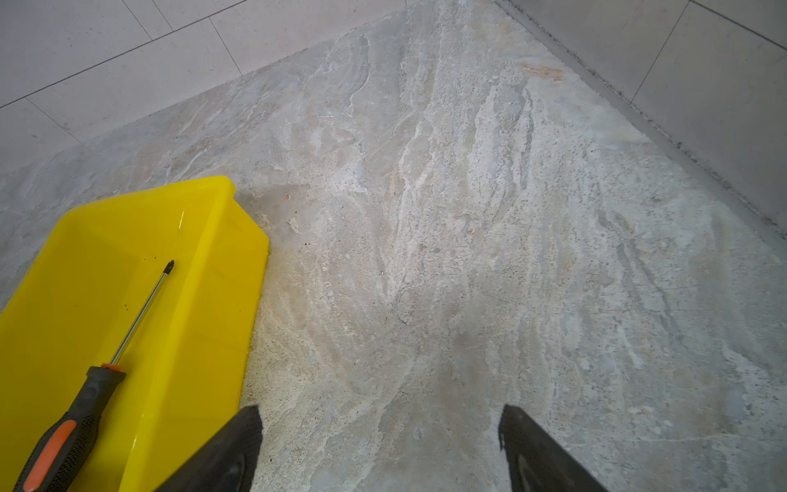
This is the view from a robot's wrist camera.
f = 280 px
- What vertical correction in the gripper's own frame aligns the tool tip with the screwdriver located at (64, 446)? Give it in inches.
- Down by 4.8 in.
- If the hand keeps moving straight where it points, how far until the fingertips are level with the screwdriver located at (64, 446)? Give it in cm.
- 6.6 cm.
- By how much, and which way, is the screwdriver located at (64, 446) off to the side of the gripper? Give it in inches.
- Left by 9.4 in.
